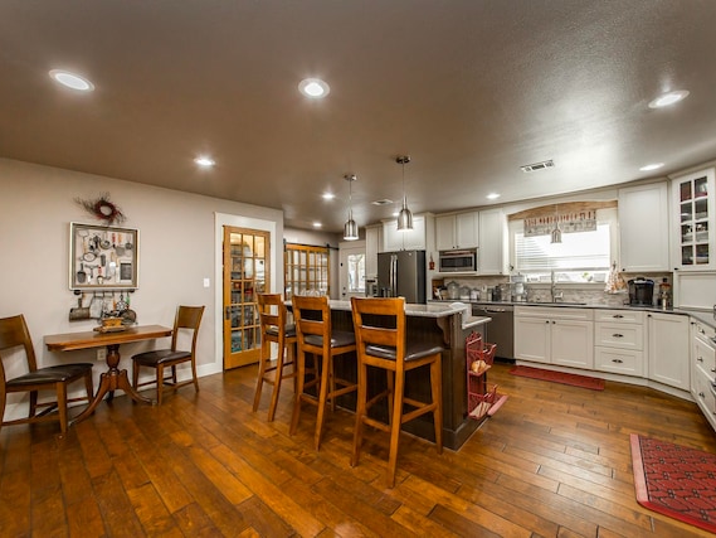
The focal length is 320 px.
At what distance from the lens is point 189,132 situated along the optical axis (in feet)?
8.20

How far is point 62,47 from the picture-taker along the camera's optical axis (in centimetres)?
156

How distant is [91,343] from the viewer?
114 inches

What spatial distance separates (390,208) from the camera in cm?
519

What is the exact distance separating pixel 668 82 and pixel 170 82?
114 inches

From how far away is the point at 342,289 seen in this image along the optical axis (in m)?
7.93

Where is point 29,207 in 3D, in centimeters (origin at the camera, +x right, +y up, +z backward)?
(-315, 59, -312)

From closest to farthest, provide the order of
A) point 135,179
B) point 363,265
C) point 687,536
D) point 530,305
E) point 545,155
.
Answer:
point 687,536 < point 545,155 < point 135,179 < point 530,305 < point 363,265

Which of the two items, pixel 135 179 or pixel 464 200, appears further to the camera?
pixel 464 200

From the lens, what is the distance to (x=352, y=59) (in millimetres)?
1665

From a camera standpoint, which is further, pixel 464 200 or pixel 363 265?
pixel 363 265

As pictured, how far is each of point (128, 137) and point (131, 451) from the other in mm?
2402

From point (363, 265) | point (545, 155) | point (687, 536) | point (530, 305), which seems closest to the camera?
point (687, 536)

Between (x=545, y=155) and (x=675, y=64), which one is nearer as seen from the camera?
(x=675, y=64)

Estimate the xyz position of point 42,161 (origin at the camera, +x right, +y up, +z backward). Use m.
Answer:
(-3.01, 1.02, -3.10)

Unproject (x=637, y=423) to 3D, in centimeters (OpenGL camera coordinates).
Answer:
(240, -133, -271)

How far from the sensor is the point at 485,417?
2789 mm

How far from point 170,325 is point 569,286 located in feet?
18.0

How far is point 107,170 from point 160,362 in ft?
6.73

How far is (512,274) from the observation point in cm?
504

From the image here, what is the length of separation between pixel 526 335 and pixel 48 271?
18.4 ft

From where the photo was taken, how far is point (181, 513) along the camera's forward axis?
1.75 m

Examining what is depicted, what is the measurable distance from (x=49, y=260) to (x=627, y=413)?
18.8ft
